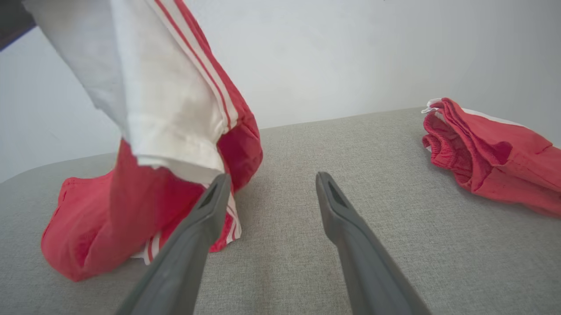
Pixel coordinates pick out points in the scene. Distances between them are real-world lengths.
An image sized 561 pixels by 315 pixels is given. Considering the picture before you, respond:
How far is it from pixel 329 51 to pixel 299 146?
315 millimetres

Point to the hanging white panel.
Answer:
(166,110)

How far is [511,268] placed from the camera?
15.2 cm

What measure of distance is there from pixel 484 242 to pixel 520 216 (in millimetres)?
51

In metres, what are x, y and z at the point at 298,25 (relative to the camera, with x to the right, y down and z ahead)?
(0.038, -0.338, 0.480)

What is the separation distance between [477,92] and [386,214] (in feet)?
1.933

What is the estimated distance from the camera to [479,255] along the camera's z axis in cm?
16.4

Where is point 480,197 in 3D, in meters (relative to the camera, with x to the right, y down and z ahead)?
(0.196, 0.023, 0.205)

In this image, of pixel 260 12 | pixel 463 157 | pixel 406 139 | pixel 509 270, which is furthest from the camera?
pixel 260 12

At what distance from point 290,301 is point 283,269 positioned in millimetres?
25

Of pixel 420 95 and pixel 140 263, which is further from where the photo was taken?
pixel 420 95

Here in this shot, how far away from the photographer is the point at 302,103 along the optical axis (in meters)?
0.573

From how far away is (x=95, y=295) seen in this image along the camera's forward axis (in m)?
0.181

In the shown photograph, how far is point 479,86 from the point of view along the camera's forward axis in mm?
534

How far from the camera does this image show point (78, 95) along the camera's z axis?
0.561 meters

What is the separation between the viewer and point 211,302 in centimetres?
16.6

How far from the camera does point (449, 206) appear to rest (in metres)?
0.202

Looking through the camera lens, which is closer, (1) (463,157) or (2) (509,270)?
(2) (509,270)
